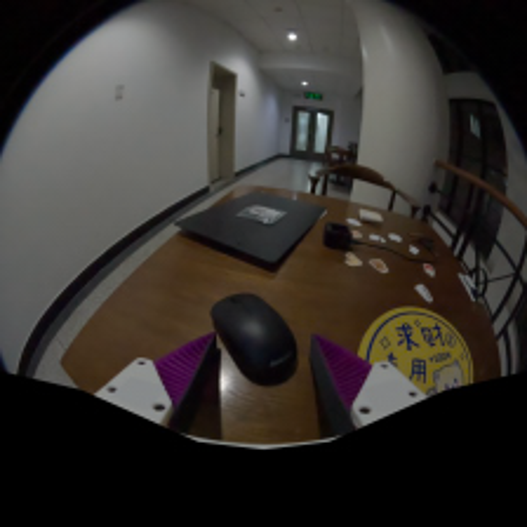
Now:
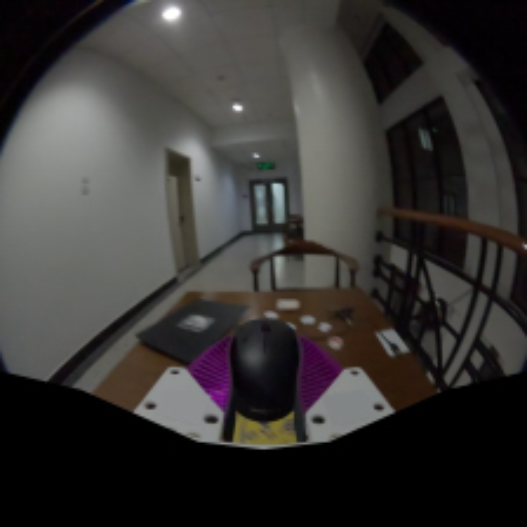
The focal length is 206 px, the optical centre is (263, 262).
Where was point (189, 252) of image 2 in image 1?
[224, 165]
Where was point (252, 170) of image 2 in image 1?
[298, 97]
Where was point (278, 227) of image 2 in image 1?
[317, 155]
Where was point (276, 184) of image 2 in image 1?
[321, 115]
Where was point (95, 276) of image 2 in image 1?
[120, 181]
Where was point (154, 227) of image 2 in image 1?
[191, 134]
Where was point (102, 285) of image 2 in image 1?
[127, 191]
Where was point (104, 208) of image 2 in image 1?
[139, 113]
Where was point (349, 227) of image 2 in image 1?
[407, 167]
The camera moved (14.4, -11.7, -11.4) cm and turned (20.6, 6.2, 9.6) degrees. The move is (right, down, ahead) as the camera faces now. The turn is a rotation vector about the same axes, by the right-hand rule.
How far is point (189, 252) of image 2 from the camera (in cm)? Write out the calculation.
Match in image 1: (224, 165)
Lens distortion: too large to triangulate
Depth by eye ≈ 384.8 cm
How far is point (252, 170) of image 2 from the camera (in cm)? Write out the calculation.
Match in image 1: (298, 97)
Lens distortion: too large to triangulate
Depth by eye ≈ 694.2 cm
